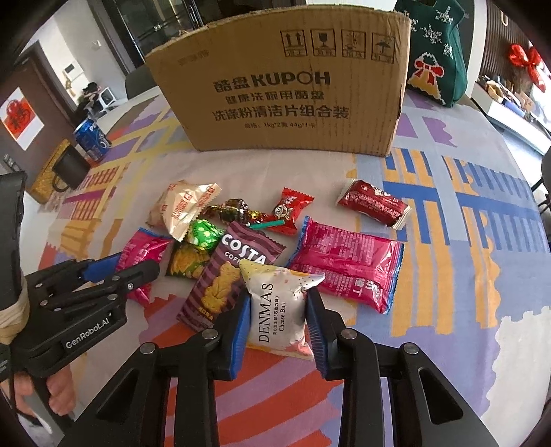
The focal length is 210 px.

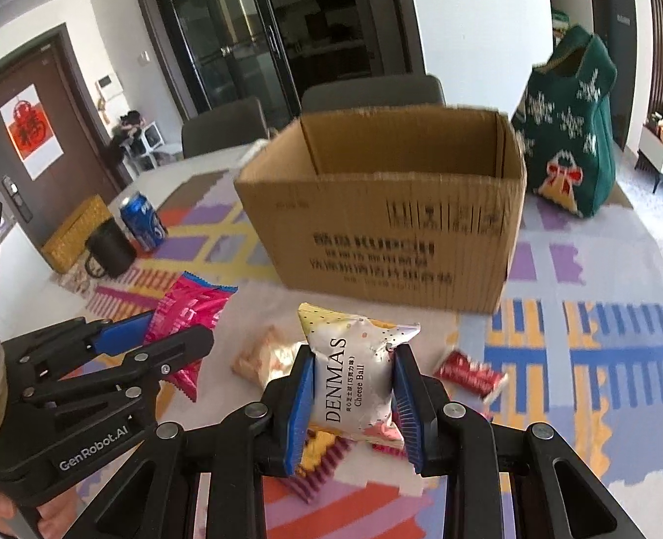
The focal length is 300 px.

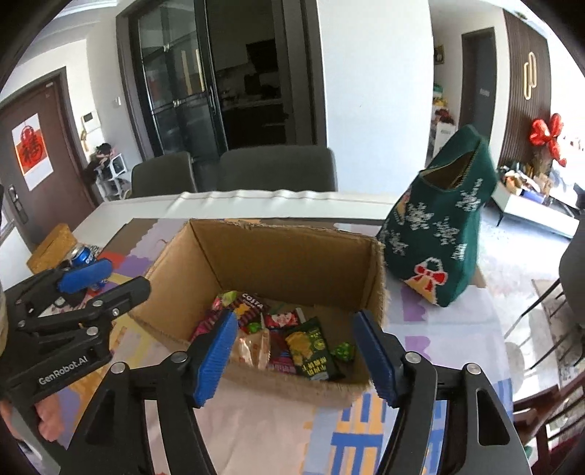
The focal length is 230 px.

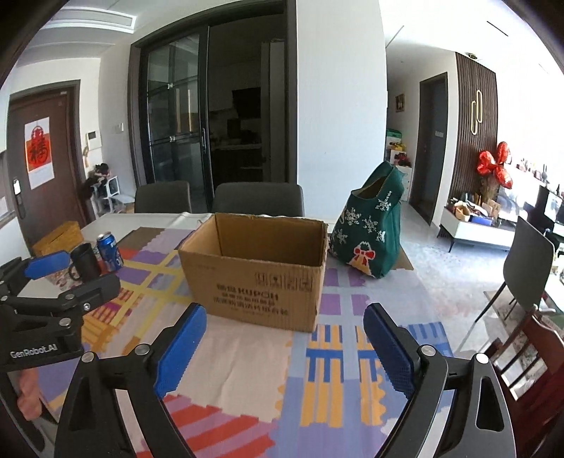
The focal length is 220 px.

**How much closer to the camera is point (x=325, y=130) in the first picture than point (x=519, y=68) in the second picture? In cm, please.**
72.3

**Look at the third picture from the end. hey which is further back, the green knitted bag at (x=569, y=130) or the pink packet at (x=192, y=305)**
green knitted bag

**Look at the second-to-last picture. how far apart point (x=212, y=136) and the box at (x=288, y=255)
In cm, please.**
156.7

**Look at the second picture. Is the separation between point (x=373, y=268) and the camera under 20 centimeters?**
no

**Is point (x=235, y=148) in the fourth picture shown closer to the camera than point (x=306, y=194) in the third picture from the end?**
no

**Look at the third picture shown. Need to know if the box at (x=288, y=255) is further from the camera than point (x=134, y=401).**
yes

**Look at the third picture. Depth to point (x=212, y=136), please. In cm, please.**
142.6

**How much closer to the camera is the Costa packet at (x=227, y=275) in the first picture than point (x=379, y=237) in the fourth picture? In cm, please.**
29.3

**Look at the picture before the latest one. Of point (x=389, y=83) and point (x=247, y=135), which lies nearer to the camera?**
point (x=389, y=83)

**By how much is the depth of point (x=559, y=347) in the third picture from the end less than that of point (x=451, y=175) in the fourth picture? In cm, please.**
163.6

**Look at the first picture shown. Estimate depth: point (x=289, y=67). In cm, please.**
12.6

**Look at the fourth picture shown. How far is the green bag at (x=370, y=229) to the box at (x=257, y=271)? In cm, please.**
27.5

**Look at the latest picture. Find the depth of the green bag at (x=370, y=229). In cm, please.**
44.5

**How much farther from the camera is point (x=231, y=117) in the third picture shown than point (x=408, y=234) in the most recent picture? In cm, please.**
65.8

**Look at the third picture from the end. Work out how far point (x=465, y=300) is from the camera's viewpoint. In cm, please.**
25.3

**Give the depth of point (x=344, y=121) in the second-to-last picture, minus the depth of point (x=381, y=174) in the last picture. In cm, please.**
63.5

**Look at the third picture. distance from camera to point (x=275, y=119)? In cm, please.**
286.4

